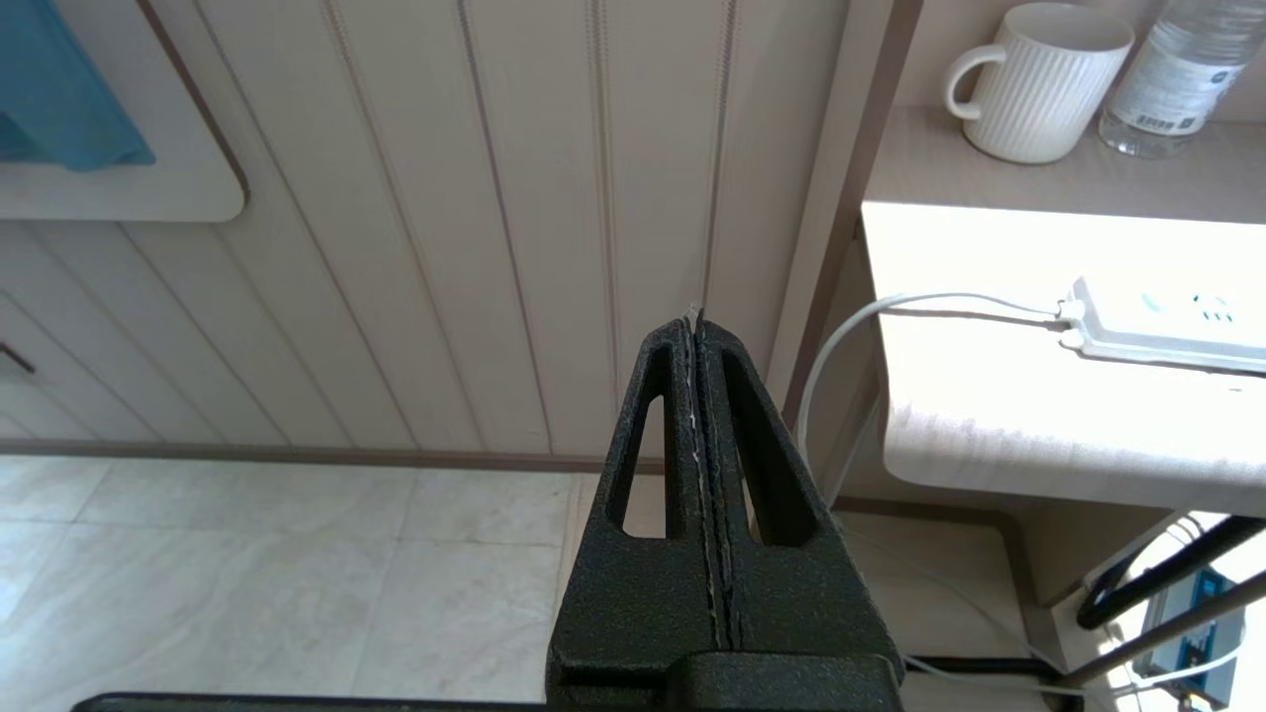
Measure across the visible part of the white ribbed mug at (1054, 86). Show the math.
Physical size ≈ 9.3 cm
Endpoints: (984, 46), (1095, 110)
Size in the image = sqrt((1095 - 984)^2 + (110 - 46)^2) = 128 px
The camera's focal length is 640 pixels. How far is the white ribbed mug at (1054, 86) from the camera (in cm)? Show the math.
Depth = focal length * physical size / size in the image = 640 * 9.3 / 128 = 46.5 cm
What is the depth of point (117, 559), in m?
1.011
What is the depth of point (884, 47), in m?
0.369
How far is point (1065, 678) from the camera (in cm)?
83.8
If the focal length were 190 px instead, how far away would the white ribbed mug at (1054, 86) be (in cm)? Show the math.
Depth = focal length * physical size / size in the image = 190 * 9.3 / 128 = 13.8 cm
